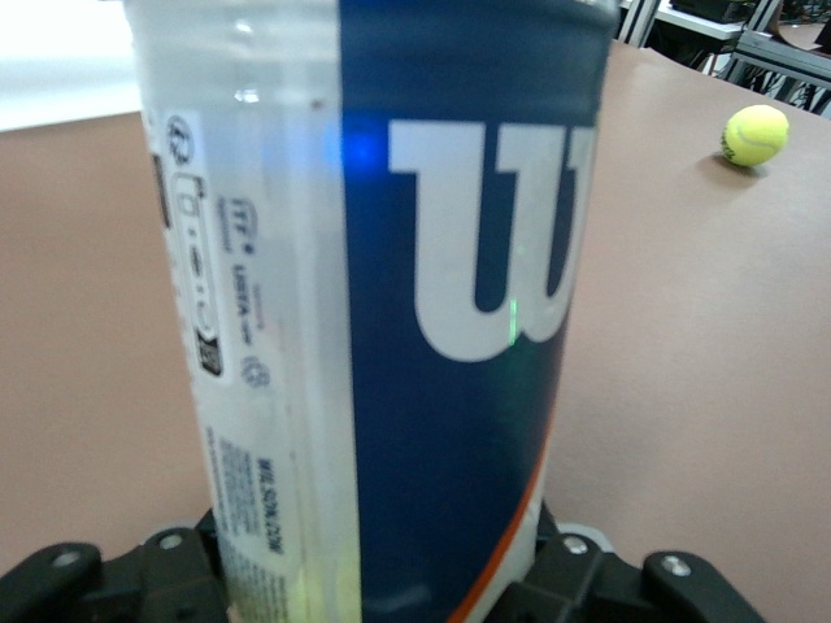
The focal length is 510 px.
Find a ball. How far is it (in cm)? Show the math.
Pixel: (755, 135)
Edge pixels: (733, 115), (774, 155)
Apparent span = √((774 - 733)² + (155 - 115)²) = 57 px
Actual span ≈ 6.7 cm
Depth = focal length × actual span / apparent span = 510 × 6.7 / 57 = 59.9 cm
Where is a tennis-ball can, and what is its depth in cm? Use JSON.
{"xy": [373, 162], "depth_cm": 6.6}
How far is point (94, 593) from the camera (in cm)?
10.0
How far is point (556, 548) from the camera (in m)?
0.112
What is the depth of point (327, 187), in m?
0.066
